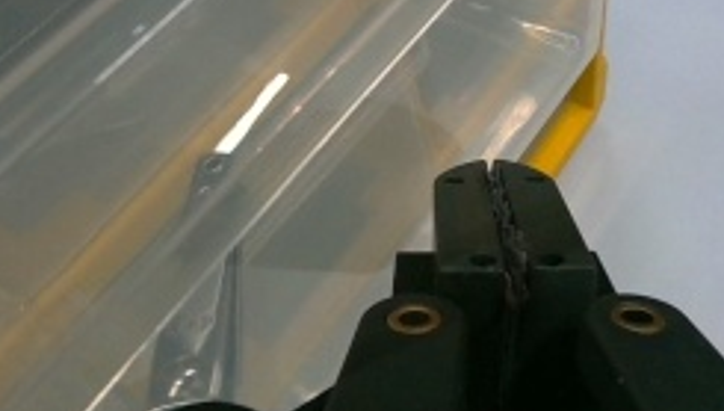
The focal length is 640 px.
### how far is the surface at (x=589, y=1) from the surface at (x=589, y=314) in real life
Going straight from the surface at (x=589, y=314) to the surface at (x=589, y=1) covers 24.5cm.

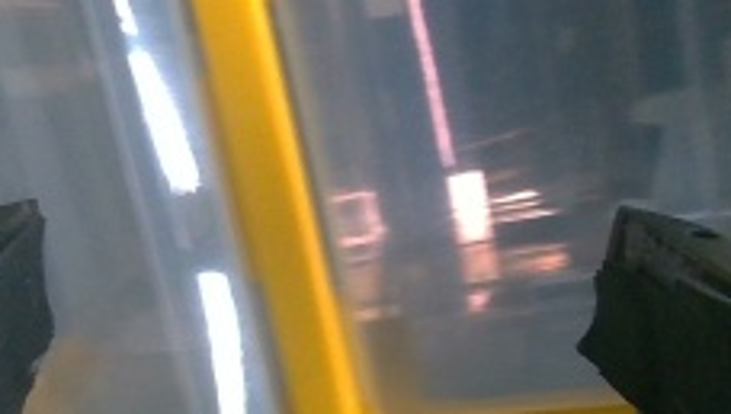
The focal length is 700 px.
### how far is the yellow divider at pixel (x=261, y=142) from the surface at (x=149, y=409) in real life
Going straight from the surface at (x=149, y=409) to the yellow divider at pixel (x=261, y=142) covers 6.3cm.

